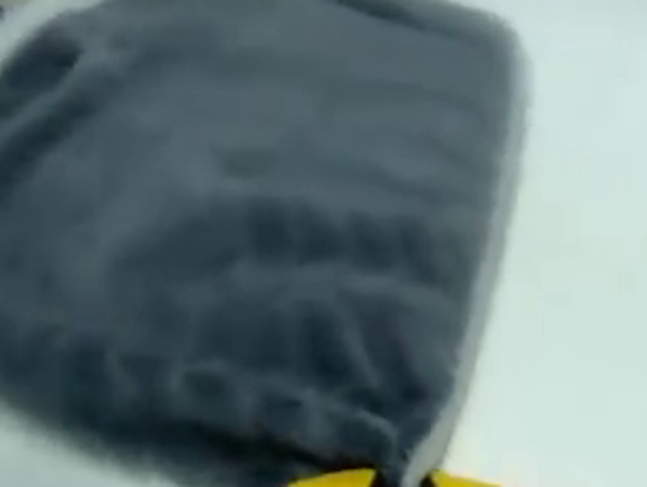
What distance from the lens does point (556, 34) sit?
0.366 meters

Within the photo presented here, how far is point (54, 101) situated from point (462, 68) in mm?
229

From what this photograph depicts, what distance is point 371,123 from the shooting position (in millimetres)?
208

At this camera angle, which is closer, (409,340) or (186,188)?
(409,340)

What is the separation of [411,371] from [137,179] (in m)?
0.130

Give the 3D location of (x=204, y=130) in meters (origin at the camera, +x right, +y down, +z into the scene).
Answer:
(-0.054, -0.050, 0.204)

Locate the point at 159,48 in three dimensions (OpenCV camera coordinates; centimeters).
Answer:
(-10.2, -11.7, 25.7)

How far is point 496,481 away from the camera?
0.117 metres

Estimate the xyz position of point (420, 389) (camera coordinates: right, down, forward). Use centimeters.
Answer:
(2.7, 4.1, 12.7)

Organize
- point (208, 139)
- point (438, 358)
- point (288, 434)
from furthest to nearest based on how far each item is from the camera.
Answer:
point (208, 139) → point (438, 358) → point (288, 434)

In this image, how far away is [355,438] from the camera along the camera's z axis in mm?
113

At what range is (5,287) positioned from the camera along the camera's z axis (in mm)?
146

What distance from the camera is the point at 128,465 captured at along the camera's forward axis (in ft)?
0.393

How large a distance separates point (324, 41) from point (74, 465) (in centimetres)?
24.3

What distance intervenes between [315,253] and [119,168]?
3.85 inches

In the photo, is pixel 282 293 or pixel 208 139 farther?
pixel 208 139

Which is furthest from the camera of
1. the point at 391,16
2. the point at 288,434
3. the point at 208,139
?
the point at 391,16

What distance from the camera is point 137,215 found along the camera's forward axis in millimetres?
168

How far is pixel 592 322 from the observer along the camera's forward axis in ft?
0.505

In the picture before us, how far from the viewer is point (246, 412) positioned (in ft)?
0.390

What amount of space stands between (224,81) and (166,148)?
58 millimetres

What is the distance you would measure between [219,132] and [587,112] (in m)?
0.226
